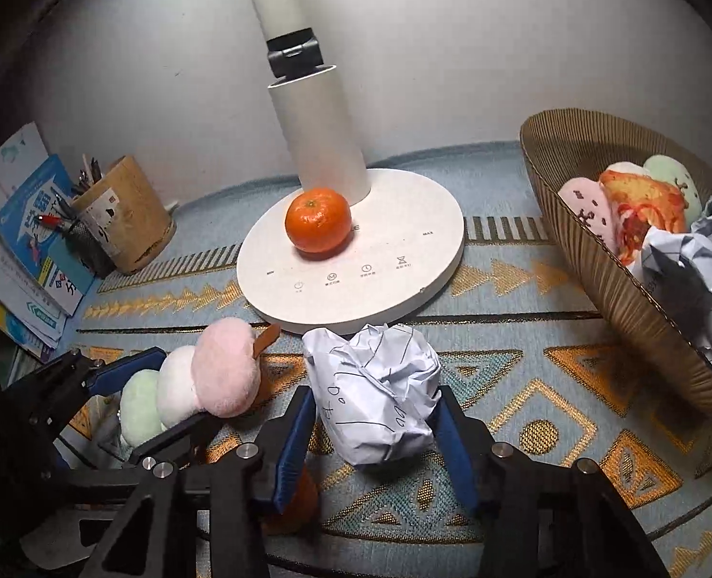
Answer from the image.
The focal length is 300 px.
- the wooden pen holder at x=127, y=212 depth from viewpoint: 24 cm.
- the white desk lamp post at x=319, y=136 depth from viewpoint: 17 cm.
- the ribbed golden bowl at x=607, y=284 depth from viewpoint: 8 cm.
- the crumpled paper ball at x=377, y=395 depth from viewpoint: 9 cm.
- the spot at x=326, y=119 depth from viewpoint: 16 cm.
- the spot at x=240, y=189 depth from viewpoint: 30 cm.
